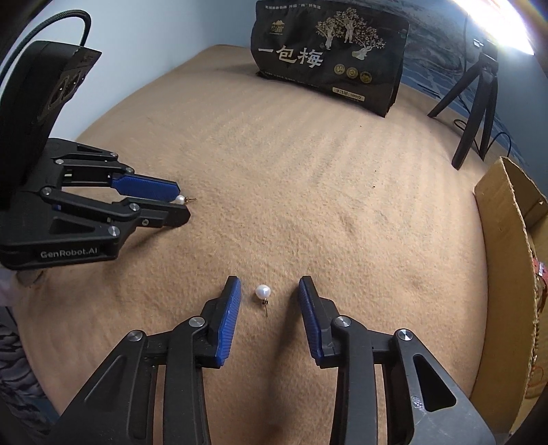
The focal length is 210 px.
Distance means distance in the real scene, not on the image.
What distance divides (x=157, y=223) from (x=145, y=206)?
0.015 metres

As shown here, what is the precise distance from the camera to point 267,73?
28.4cm

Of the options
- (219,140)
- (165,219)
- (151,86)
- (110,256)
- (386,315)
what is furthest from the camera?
(151,86)

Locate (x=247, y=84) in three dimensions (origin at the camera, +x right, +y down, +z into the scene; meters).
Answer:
(-0.035, -0.228, 0.278)

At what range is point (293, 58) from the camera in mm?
236

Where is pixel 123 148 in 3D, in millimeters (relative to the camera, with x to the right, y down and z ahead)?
(-194, -105, 217)

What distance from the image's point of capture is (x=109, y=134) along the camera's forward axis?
9.65 inches

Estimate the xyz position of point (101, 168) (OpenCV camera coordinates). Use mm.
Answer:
(-125, -44, 116)

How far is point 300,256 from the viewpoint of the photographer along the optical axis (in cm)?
13.6

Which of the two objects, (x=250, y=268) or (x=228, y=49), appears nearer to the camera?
(x=250, y=268)

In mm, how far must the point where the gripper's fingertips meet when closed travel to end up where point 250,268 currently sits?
17

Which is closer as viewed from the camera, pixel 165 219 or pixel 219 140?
pixel 165 219

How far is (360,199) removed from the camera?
6.15 inches

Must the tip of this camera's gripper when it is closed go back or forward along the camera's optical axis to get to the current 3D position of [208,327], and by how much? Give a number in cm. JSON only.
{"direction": "back", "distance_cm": 5.5}

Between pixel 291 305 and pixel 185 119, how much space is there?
0.248m

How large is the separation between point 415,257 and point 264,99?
0.255 meters

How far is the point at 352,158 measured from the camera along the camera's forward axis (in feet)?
0.594

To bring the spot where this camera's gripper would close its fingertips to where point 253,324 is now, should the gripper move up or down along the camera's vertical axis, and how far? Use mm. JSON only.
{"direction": "down", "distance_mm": 21}

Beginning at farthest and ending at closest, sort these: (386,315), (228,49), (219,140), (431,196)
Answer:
(228,49) → (219,140) → (431,196) → (386,315)

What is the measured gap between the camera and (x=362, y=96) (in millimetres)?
221

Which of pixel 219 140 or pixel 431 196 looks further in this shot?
pixel 219 140

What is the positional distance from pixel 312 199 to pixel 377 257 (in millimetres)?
65

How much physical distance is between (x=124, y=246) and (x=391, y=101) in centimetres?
37.2

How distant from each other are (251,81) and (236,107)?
0.095 meters

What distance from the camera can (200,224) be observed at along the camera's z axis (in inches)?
6.01

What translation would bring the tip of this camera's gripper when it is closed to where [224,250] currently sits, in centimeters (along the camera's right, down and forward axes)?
(-3.1, -2.1, 1.1)

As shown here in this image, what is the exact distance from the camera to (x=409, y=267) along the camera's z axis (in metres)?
0.126
